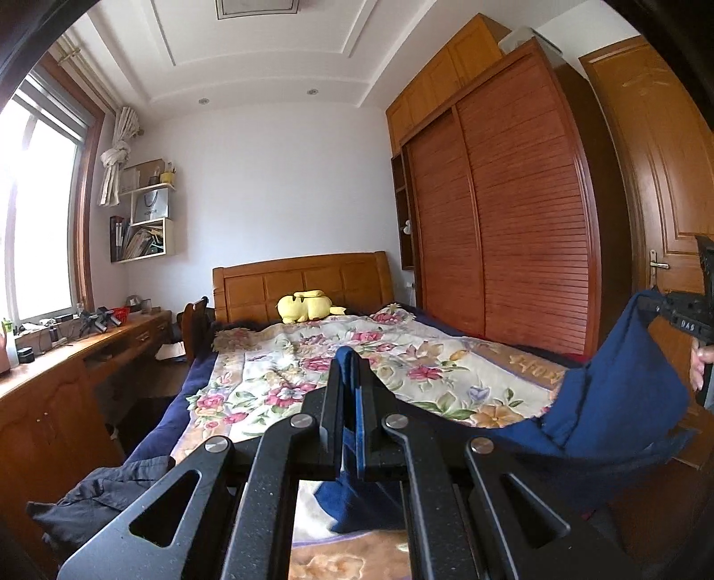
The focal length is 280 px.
### Give the depth of the floral bed near column 401, row 357 relative to the camera. Report lengths in feet.
4.0 ft.

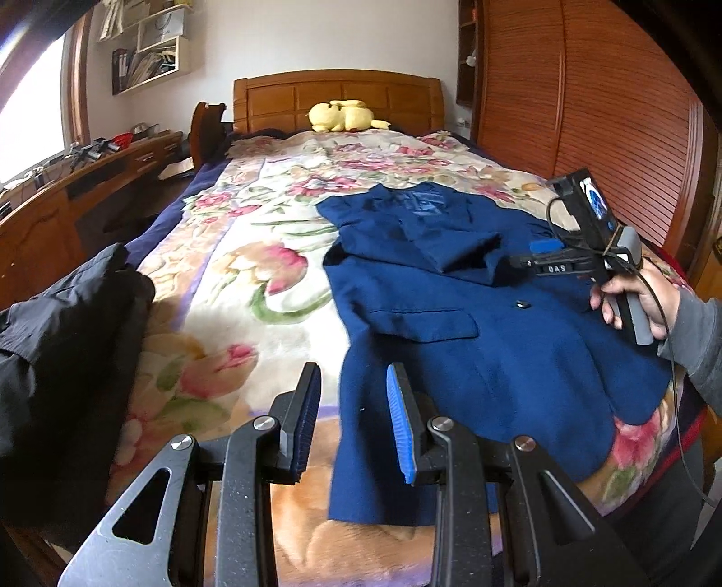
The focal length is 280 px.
### Give the depth of the dark blue woollen blazer-style jacket near column 451, row 325 relative to the camera. Report lengths in feet.
0.9 ft.

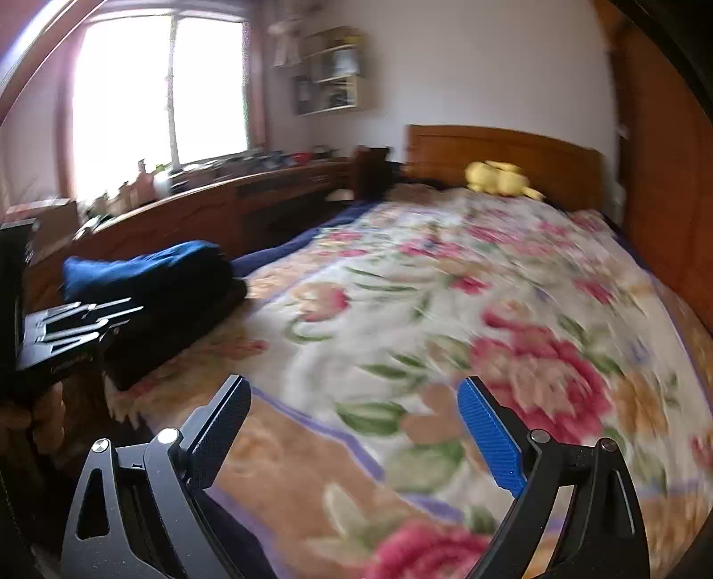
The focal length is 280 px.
### Give the depth of the long wooden desk near column 222, row 209 relative to the camera. Report lengths in feet.
3.9 ft.

